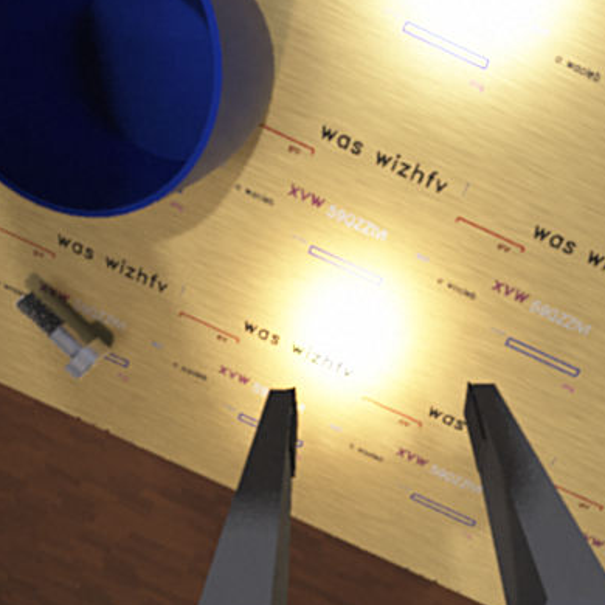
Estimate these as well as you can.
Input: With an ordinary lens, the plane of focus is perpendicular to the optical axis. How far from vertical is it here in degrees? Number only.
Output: 66
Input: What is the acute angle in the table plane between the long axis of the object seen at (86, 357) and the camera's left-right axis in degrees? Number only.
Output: 45
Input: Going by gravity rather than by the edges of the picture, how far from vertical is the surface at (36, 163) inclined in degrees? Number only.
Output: 1
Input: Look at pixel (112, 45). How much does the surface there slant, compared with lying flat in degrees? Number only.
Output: 0
